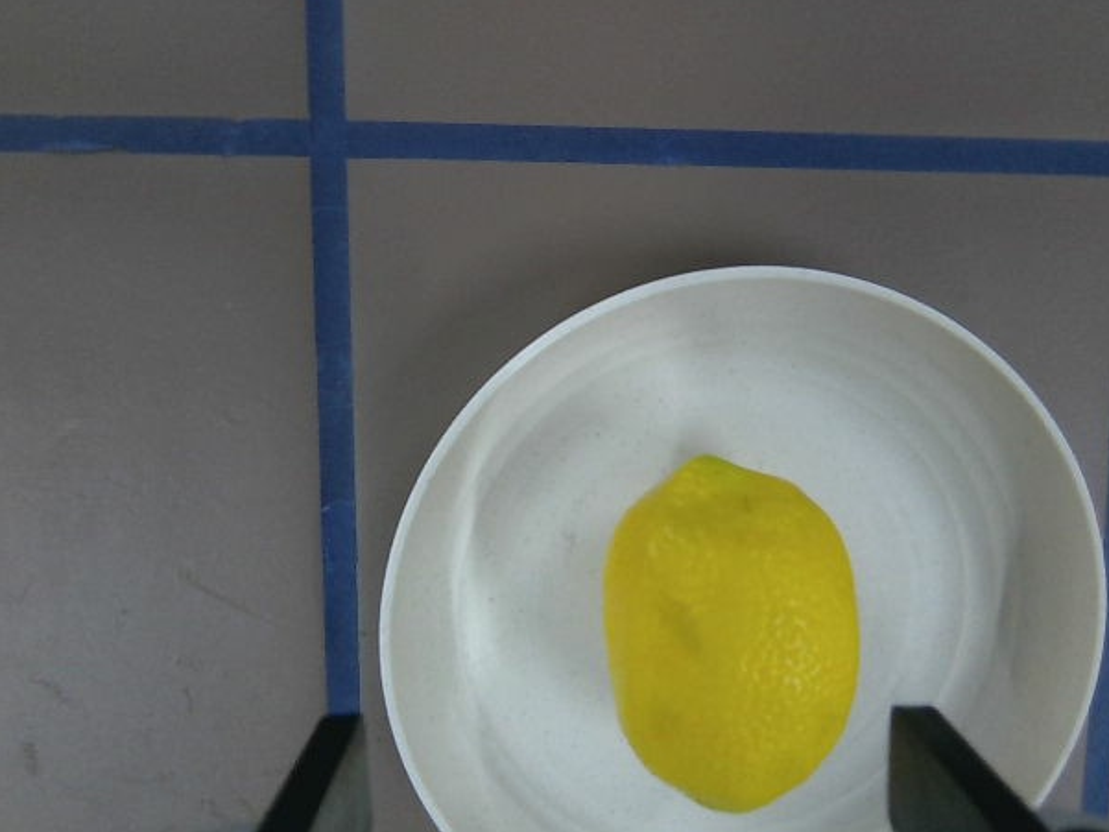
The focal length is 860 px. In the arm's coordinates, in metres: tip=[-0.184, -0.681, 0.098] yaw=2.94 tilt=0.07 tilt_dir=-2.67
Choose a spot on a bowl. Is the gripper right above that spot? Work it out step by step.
Bowl: at (816, 379)
Spot straight below the gripper: (585, 596)
Gap right in the picture ≈ 0.067 m
Gap up in the picture ≈ 0.062 m
Picture right, in the arm's axes = (cos(yaw), sin(yaw)) = (cos(2.94), sin(2.94)) = (-0.980, 0.200)
Picture up, in the arm's axes = (-sin(yaw), cos(yaw)) = (-0.200, -0.980)
Move = gap right × picture right + gap up × picture up = 0.067 × (-0.980, 0.200) + 0.062 × (-0.200, -0.980) = (-0.078, -0.047) m
Target = tip + move = (-0.184, -0.681) + (-0.078, -0.047) = (-0.262, -0.728) m
Length of the move = √((-0.078)² + (-0.047)²) = 0.091 m
Lined up (within 0.02 m)? 0.091 ≥ 0.02, so no
